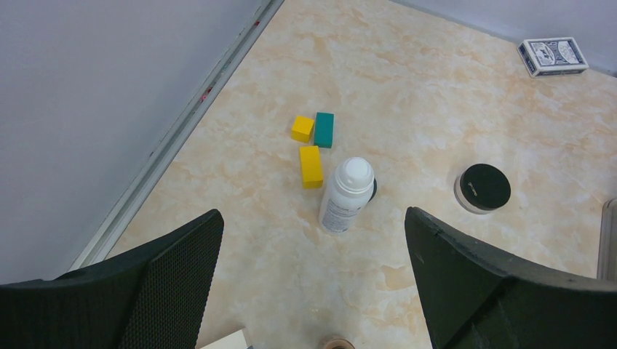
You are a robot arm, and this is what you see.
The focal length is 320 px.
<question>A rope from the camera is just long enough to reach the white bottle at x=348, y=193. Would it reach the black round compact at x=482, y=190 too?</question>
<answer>No.</answer>
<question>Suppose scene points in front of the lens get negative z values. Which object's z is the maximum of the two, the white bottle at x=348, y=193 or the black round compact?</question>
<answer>The white bottle.</answer>
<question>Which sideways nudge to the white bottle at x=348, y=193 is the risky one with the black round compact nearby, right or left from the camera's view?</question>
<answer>Right.</answer>
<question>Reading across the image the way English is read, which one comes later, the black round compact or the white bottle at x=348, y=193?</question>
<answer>The black round compact.</answer>
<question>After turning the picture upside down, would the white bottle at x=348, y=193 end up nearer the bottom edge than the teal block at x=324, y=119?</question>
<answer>No.</answer>
